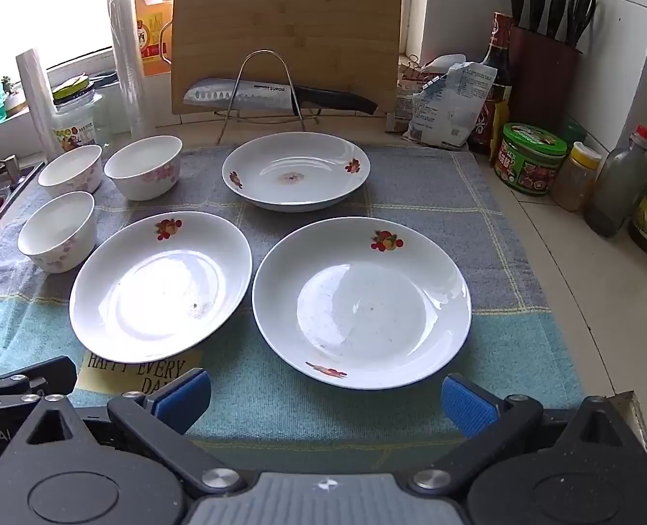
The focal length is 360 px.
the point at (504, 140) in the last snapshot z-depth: 46.3 cm
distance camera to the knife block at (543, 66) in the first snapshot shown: 42.7 cm
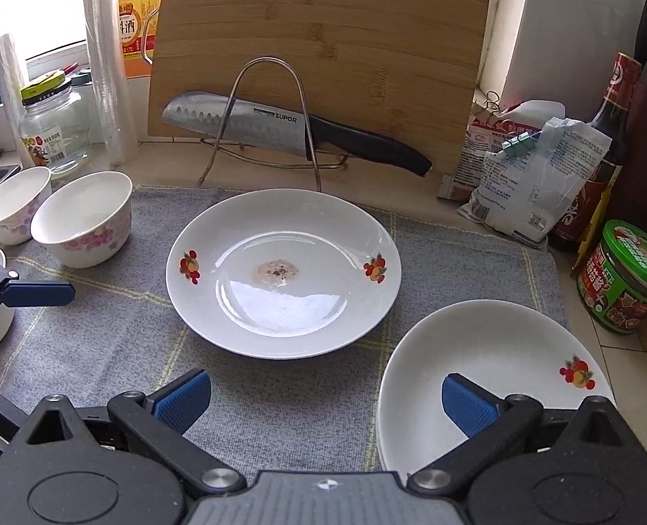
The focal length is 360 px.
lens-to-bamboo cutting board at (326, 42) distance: 30.9 cm
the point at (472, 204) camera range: 37.6 cm
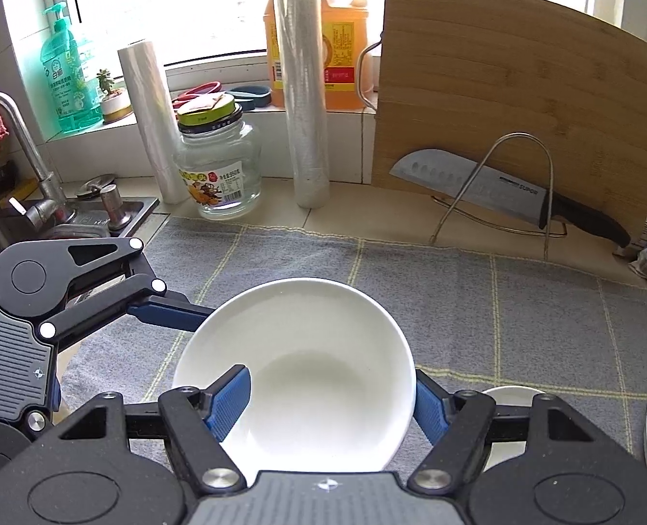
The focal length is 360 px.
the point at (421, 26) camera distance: 30.1 cm
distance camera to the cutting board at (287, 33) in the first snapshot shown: 45.8 cm
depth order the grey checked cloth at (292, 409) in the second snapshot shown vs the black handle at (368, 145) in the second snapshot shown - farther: the black handle
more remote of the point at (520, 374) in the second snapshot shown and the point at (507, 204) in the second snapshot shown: the point at (507, 204) in the second snapshot shown
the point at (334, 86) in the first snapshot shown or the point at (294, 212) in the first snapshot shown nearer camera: the point at (294, 212) in the first snapshot shown
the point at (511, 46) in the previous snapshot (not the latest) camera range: 32.9 cm
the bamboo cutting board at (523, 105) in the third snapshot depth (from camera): 30.6 cm
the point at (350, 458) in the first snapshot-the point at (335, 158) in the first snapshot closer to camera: the point at (350, 458) in the first snapshot
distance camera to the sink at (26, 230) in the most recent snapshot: 47.0 cm
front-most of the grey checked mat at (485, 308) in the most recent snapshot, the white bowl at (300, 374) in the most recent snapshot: the white bowl
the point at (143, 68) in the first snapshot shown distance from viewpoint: 48.5 cm
